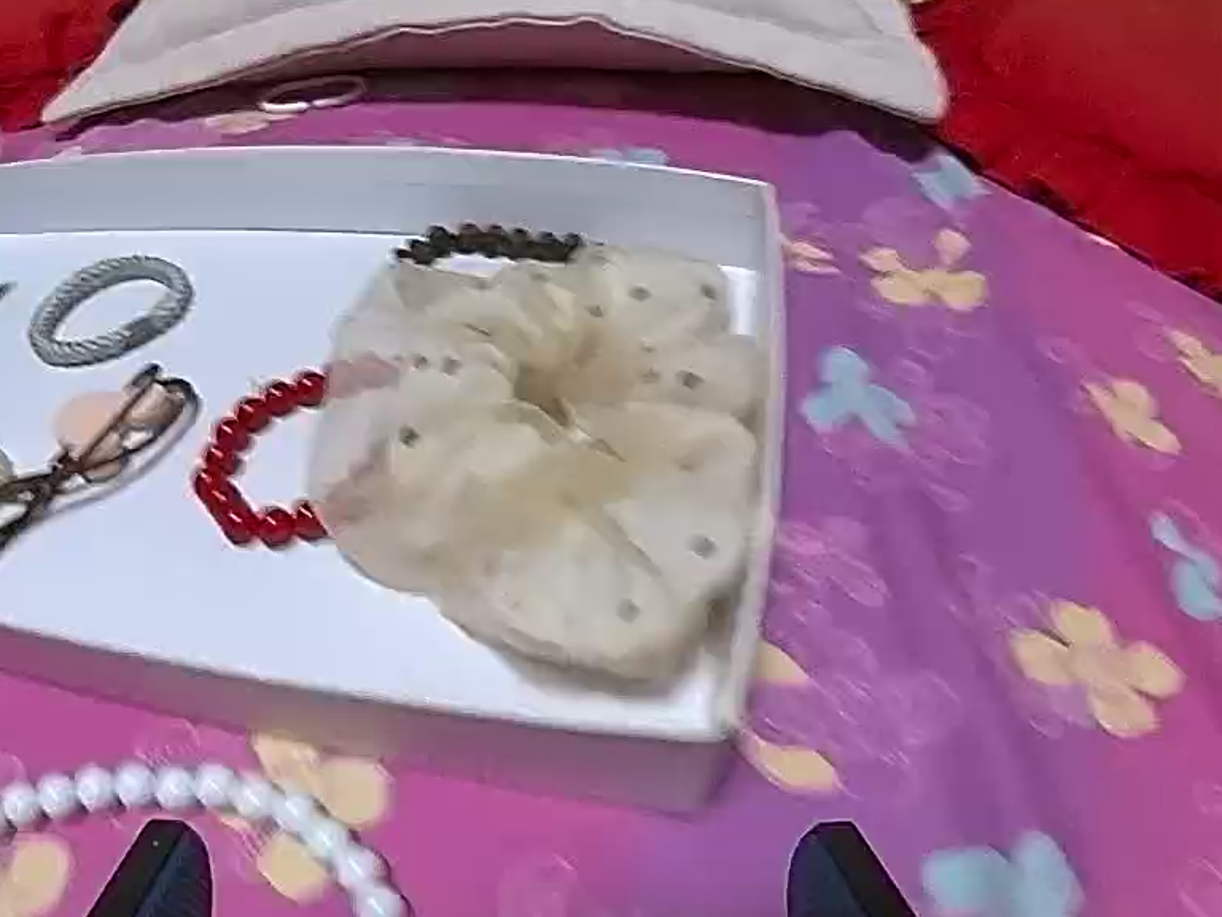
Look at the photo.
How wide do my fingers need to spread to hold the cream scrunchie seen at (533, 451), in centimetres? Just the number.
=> 9.9
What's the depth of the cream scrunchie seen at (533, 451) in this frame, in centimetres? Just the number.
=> 21.5
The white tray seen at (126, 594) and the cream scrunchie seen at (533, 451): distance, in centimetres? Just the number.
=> 10.8
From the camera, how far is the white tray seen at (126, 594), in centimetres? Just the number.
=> 23.6
